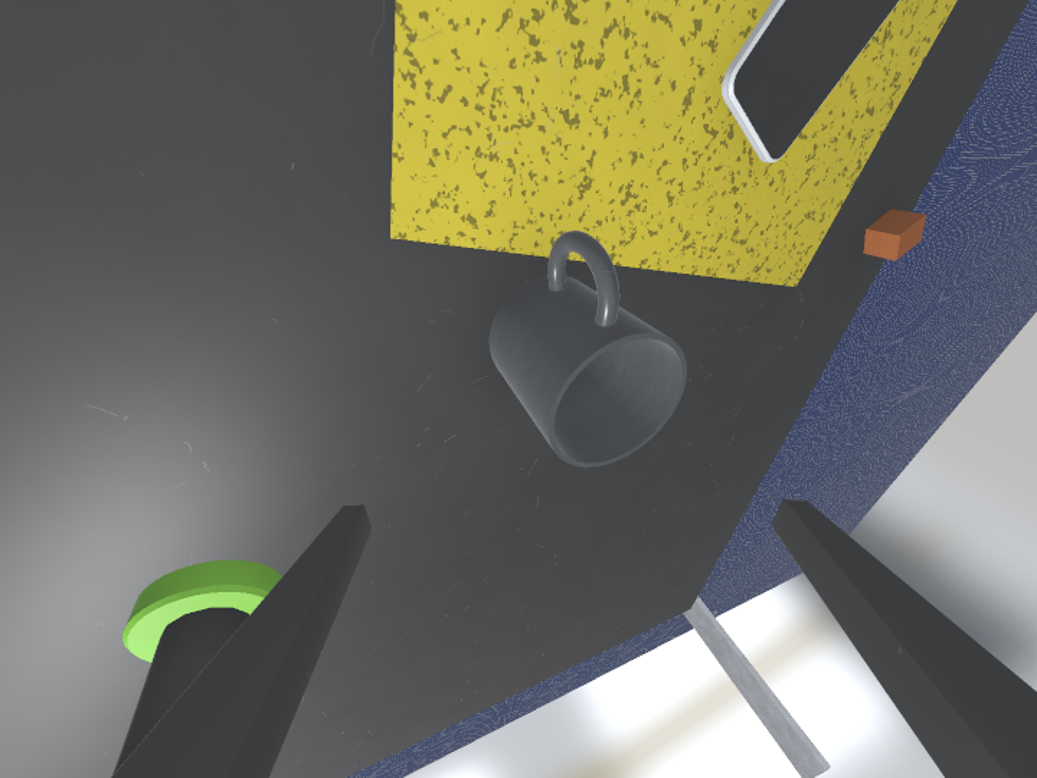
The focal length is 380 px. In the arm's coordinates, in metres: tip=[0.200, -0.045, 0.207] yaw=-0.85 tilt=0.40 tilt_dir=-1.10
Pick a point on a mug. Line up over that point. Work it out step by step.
Mug: pixel (565, 340)
Where the gripper would land: (433, 292)
Gap right in the picture ≈ 0.048 m
Gap up in the picture ≈ -0.008 m
Picture right, in the arm's axes = (cos(yaw), sin(yaw)) = (cos(-0.85), sin(-0.85)) = (0.660, -0.751)
Picture up, in the arm's axes = (-sin(yaw), cos(yaw)) = (0.751, 0.660)
Move = gap right × picture right + gap up × picture up = 0.048 × (0.660, -0.751) + (-0.008) × (0.751, 0.660) = (0.026, -0.041) m
New position = tip + move = (0.200, -0.045) + (0.026, -0.041) = (0.226, -0.086) m
Distance to move = √(0.026² + (-0.041)²) = 0.049 m
Lined up before moving (within 0.02 m)? 0.049 ≥ 0.02, so no
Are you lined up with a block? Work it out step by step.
Block: pixel (893, 234)
Where the gripper would land: (433, 292)
Gap right in the picture ≈ 0.390 m
Gap up in the picture ≈ -0.009 m (measured in the arm's xy plane; from this camera angle, the point appears above the landing spot)
Picture right, in the arm's axes = (cos(yaw), sin(yaw)) = (cos(-0.85), sin(-0.85)) = (0.660, -0.751)
Picture up, in the arm's axes = (-sin(yaw), cos(yaw)) = (0.751, 0.660)
Move = gap right × picture right + gap up × picture up = 0.390 × (0.660, -0.751) + (-0.009) × (0.751, 0.660) = (0.251, -0.299) m
New position = tip + move = (0.200, -0.045) + (0.251, -0.299) = (0.451, -0.344) m
Distance to move = √(0.251² + (-0.299)²) = 0.390 m
Lined up (within 0.02 m)? 0.390 ≥ 0.02, so no
